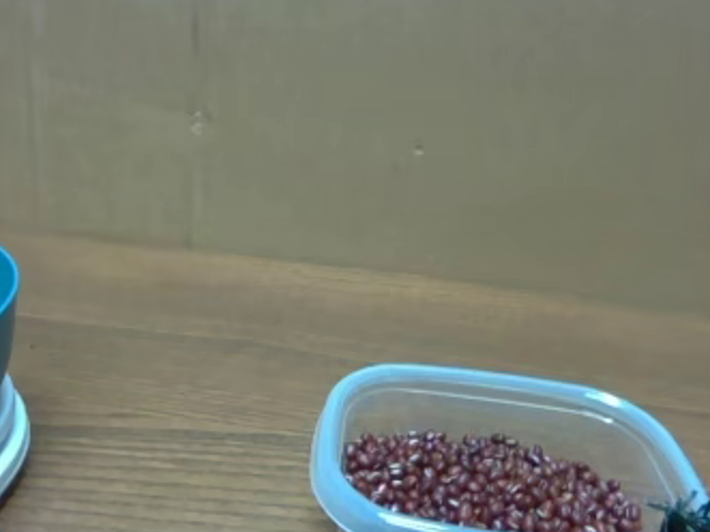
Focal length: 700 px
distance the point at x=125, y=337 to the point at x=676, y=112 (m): 0.451
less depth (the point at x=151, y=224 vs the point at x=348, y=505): point at x=348, y=505
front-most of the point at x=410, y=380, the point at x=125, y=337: point at x=410, y=380
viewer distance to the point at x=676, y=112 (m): 0.561
